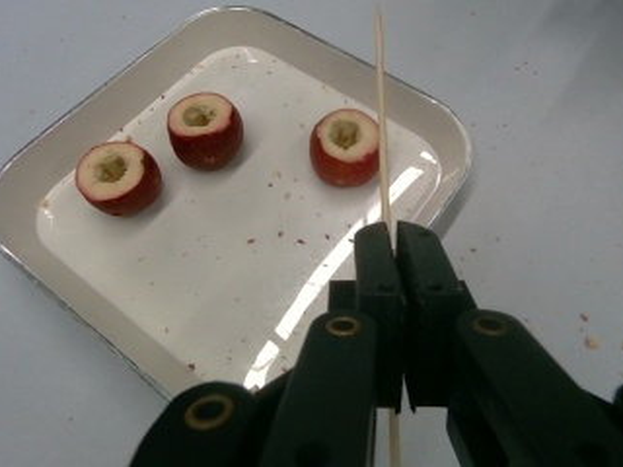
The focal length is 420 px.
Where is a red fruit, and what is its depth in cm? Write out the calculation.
Location: (207, 131)
Edges: (205, 94), (205, 170)
Size in the image = 170 - 94 = 76 px
Real size ≈ 3.2 cm
Distance from the camera = focal length × real size / size in the image = 420 × 3.2 / 76 = 17.7 cm
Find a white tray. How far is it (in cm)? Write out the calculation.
Location: (191, 279)
Edges: (94, 327), (337, 48)
Size in the image = √((337 - 94)² + (327 - 48)²) = 370 px
Real size ≈ 15.0 cm
Distance from the camera = focal length × real size / size in the image = 420 × 15.0 / 370 = 17.0 cm
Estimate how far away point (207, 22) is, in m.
0.203
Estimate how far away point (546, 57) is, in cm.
21.7
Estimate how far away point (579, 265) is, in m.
0.168
